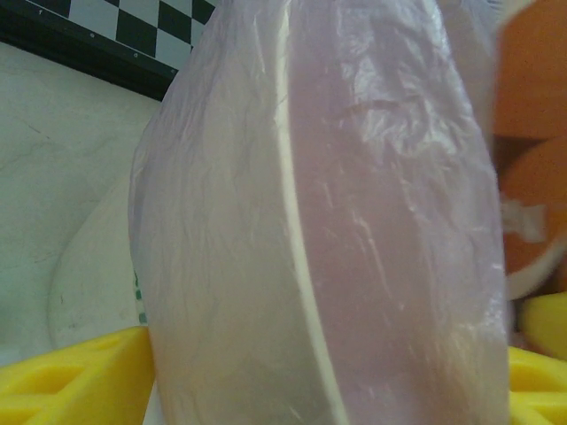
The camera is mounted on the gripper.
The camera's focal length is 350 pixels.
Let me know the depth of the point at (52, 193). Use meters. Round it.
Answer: Approximately 0.30 meters.
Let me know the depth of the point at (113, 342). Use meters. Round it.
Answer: Approximately 0.08 meters.
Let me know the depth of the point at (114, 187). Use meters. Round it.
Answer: Approximately 0.32 meters.
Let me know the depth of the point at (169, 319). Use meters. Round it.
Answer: Approximately 0.07 meters.
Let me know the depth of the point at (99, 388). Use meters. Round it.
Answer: Approximately 0.07 meters.
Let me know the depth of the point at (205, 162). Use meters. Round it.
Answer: Approximately 0.07 meters.
